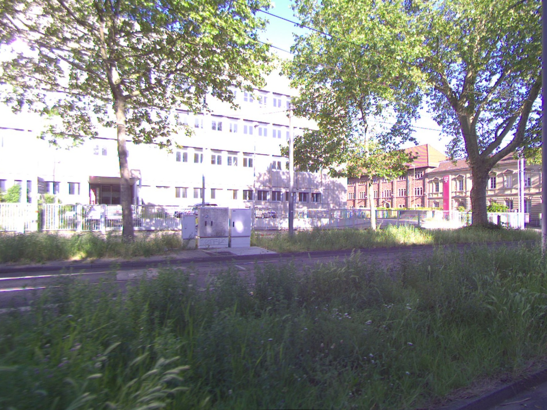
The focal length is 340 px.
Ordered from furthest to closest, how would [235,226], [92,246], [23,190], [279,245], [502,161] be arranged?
[502,161]
[23,190]
[235,226]
[279,245]
[92,246]

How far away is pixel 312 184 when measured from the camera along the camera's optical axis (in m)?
54.5

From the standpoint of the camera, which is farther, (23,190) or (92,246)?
(23,190)

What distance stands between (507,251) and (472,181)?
17776 mm

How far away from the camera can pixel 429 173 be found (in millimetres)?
68750

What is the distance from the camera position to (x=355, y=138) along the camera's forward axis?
1876cm

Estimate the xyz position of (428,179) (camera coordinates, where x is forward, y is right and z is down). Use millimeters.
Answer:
(68902, 32701, -5221)

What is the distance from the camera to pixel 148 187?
145 feet

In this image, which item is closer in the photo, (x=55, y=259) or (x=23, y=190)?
(x=55, y=259)

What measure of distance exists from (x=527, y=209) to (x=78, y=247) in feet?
206

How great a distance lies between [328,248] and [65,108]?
11.5 metres

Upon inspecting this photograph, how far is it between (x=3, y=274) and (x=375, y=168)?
1692 cm

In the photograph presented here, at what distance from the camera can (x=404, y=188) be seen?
74.7 metres

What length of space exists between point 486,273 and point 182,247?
9815mm

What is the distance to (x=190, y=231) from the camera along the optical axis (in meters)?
12.7

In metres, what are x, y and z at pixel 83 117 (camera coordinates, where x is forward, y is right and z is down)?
(15.04, -8.12, -3.62)

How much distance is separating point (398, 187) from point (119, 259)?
245 ft

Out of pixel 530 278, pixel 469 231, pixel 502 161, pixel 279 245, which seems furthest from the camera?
pixel 502 161

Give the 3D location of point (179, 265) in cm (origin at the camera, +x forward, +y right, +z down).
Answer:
(939, -255, 161)

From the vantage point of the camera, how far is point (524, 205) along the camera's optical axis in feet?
172

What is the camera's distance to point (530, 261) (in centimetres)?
509

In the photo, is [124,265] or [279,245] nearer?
[124,265]

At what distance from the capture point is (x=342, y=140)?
1770 centimetres
